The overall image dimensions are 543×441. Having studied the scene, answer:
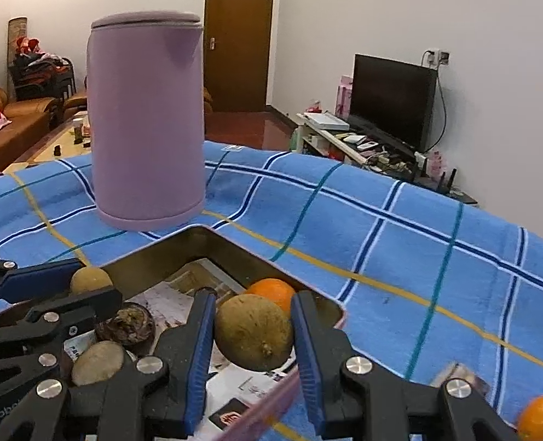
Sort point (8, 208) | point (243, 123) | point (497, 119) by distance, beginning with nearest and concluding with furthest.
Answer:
point (8, 208) < point (497, 119) < point (243, 123)

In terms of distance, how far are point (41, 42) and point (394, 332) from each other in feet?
15.377

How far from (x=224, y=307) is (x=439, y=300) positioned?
0.738 feet

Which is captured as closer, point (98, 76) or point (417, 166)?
point (98, 76)

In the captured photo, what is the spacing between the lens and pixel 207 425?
166 mm

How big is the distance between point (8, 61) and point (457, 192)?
15.544 feet

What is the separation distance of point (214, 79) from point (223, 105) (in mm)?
380

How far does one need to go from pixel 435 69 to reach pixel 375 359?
68.06 inches

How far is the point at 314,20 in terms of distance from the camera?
9.282 ft

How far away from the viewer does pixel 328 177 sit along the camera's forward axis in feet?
1.231

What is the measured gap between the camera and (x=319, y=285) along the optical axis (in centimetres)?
29.5

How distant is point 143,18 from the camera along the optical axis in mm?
249

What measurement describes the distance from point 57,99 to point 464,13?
11.787 ft

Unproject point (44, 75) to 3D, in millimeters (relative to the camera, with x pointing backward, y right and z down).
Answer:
(-2890, -2536, -1635)

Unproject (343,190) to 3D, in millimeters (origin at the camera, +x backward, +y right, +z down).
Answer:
(-360, 78, -32)

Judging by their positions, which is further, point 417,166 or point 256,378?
point 417,166

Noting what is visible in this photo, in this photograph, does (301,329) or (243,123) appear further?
(243,123)

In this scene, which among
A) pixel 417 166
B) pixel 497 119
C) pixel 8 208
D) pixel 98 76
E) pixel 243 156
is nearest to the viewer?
pixel 98 76

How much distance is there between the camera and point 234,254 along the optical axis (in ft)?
0.868

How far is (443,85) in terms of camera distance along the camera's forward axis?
1.494m

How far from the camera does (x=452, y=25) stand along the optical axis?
1335mm

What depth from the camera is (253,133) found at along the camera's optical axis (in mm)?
3464

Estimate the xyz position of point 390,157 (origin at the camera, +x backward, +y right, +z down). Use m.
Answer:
(-1.642, 0.614, -0.319)
